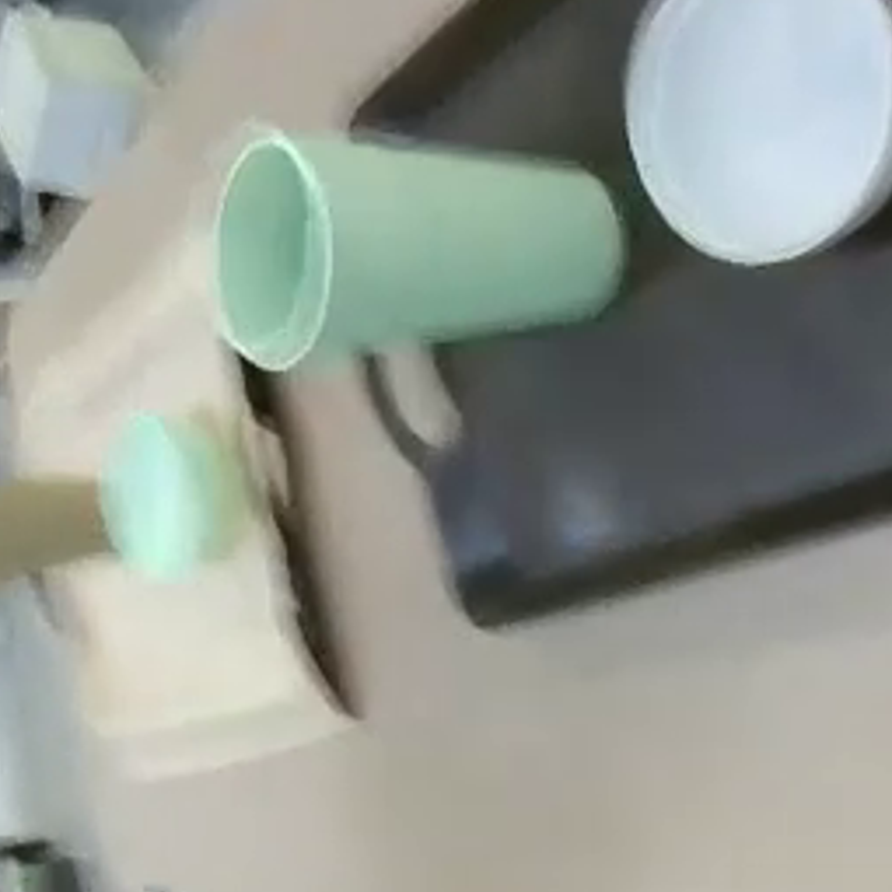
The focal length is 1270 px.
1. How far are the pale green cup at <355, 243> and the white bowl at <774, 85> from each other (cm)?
Approximately 17.0 cm.
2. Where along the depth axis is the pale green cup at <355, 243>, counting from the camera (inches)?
Approximately 16.9 in.
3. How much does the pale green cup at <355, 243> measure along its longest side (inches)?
Approximately 6.7 in.
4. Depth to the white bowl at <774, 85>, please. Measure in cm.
Approximately 45.0 cm.
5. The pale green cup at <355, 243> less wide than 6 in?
Yes.
